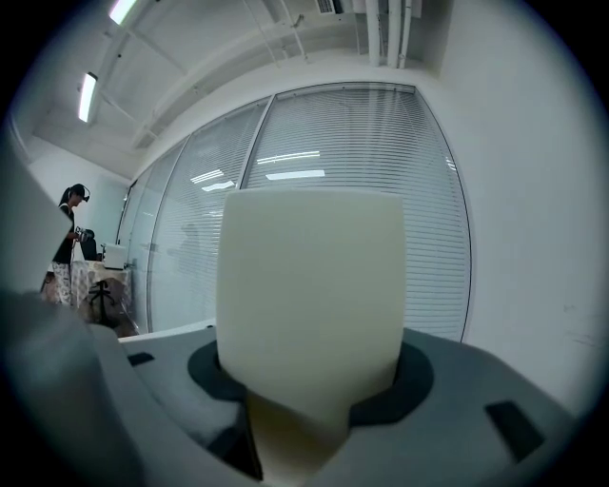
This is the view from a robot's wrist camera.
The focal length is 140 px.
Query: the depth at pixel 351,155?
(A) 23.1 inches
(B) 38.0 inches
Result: (A) 23.1 inches
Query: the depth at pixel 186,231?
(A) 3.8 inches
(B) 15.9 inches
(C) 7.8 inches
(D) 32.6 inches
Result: (D) 32.6 inches
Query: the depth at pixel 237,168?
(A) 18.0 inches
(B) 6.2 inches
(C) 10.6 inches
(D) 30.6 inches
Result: (D) 30.6 inches
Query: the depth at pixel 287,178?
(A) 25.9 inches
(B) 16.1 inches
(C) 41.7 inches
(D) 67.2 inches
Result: (A) 25.9 inches
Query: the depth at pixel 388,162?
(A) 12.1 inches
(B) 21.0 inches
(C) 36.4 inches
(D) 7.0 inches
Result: (B) 21.0 inches
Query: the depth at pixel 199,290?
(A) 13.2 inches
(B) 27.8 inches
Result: (B) 27.8 inches
